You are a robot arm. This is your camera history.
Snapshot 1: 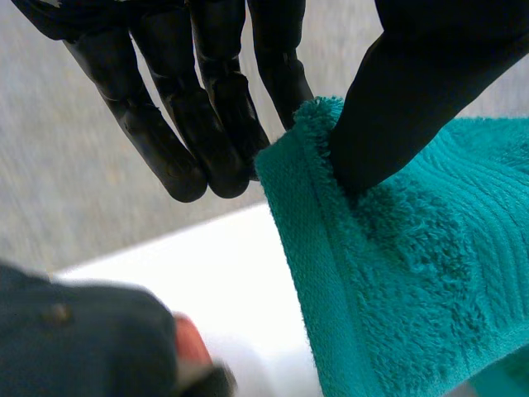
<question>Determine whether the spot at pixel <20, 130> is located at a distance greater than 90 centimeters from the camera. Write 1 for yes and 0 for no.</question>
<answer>0</answer>
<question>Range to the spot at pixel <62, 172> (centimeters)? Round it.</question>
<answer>~57 centimeters</answer>
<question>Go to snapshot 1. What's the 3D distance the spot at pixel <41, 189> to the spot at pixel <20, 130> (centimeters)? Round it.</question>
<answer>~10 centimeters</answer>
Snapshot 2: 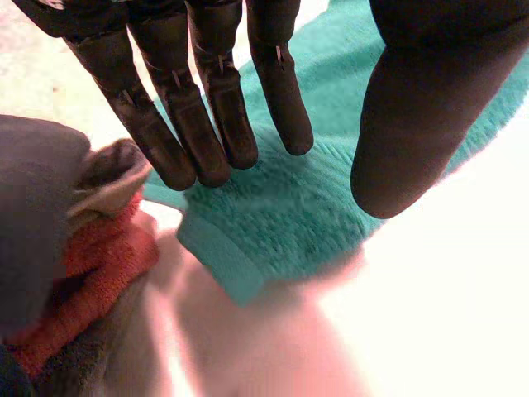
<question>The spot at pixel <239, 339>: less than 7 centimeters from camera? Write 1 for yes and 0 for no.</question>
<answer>0</answer>
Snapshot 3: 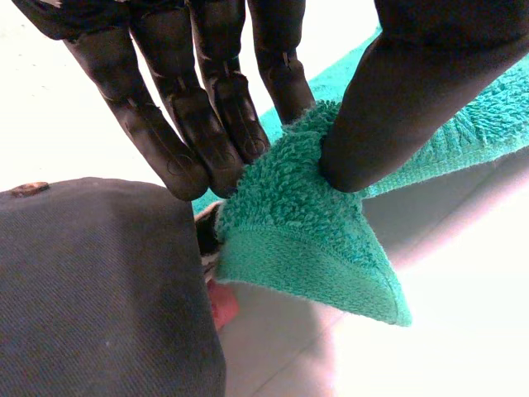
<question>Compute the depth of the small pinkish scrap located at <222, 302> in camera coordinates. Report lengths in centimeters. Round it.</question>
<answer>~20 centimeters</answer>
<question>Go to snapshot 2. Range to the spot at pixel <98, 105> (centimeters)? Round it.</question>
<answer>~59 centimeters</answer>
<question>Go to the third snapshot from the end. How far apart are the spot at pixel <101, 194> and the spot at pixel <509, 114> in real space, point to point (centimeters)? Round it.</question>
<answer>~105 centimeters</answer>
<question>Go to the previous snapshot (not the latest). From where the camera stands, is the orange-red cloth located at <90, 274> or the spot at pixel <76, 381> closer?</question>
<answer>the spot at pixel <76, 381></answer>
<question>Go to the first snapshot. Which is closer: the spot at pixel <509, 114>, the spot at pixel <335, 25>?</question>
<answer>the spot at pixel <335, 25></answer>
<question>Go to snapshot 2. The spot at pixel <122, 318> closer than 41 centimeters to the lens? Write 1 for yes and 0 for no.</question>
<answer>1</answer>
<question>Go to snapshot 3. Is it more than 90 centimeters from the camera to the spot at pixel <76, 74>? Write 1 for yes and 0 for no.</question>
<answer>0</answer>
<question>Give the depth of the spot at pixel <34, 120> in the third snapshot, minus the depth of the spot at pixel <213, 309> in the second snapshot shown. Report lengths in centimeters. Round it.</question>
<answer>34 centimeters</answer>
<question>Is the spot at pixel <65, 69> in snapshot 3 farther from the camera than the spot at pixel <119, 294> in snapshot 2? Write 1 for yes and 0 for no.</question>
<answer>1</answer>
